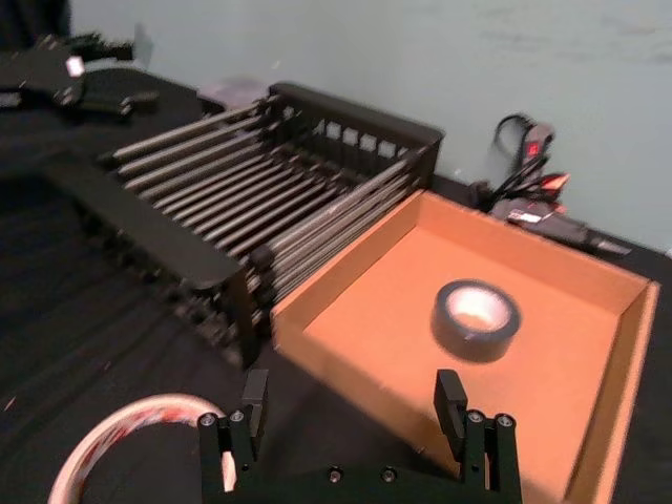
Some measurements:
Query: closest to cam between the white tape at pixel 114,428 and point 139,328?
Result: Pretty sure it's the white tape at pixel 114,428.
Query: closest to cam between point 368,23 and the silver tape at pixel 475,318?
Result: Pretty sure it's the silver tape at pixel 475,318.
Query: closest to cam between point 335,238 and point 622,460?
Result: Pretty sure it's point 622,460.
